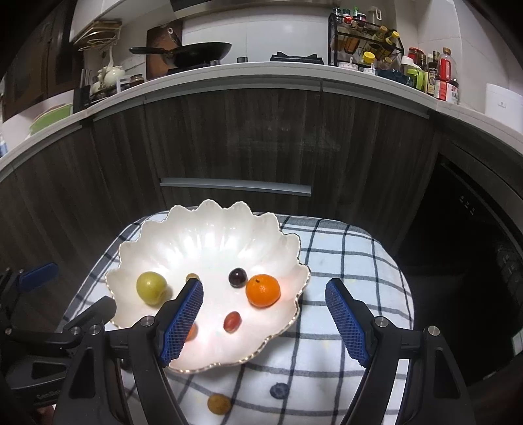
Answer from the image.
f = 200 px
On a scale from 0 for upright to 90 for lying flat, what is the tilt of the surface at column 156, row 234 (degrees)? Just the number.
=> 35
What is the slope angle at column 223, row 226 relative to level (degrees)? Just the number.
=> 51
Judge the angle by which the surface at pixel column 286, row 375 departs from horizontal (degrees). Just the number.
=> 0
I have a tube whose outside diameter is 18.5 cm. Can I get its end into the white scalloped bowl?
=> yes
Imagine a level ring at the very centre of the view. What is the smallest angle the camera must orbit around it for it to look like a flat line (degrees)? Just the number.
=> 35
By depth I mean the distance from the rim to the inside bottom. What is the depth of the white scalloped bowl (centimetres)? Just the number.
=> 6.0
